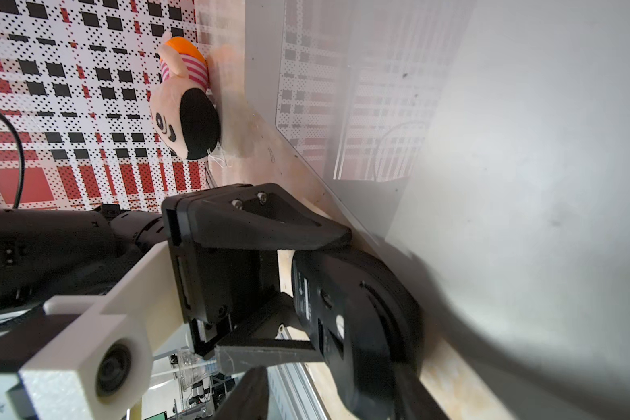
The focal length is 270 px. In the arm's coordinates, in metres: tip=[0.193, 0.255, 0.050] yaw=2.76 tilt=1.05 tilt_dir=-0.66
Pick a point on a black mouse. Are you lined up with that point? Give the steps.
Black mouse: pixel (353, 322)
Spot straight below the gripper: (359, 372)
Gap right in the image ~ -0.007 m
Gap up in the image ~ 0.015 m
Image right, in the arm's axes = (cos(yaw), sin(yaw)) = (cos(2.76), sin(2.76)) = (-0.928, 0.372)
Image up, in the arm's axes = (-sin(yaw), cos(yaw)) = (-0.372, -0.928)
Move = gap right * image right + gap up * image up = -0.007 * (-0.928, 0.372) + 0.015 * (-0.372, -0.928) = (0.001, -0.017) m
Goal = tip + move = (0.193, 0.255) + (0.001, -0.017) = (0.194, 0.238) m
Distance to move = sqrt(0.001**2 + (-0.017)**2) = 0.017 m
Lined up (within 0.02 m)? 0.017 < 0.02, so yes
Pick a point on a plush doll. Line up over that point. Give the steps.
Plush doll: pixel (187, 117)
Spot straight below the gripper: (359, 372)
Gap right in the image ~ -0.401 m
Gap up in the image ~ 0.137 m
Image right, in the arm's axes = (cos(yaw), sin(yaw)) = (cos(2.76), sin(2.76)) = (-0.928, 0.372)
Image up, in the arm's axes = (-sin(yaw), cos(yaw)) = (-0.372, -0.928)
Move = gap right * image right + gap up * image up = -0.401 * (-0.928, 0.372) + 0.137 * (-0.372, -0.928) = (0.321, -0.276) m
Goal = tip + move = (0.193, 0.255) + (0.321, -0.276) = (0.514, -0.021) m
Distance to move = sqrt(0.321**2 + (-0.276)**2) = 0.423 m
Lined up before the move (within 0.02 m)? 0.423 >= 0.02, so no
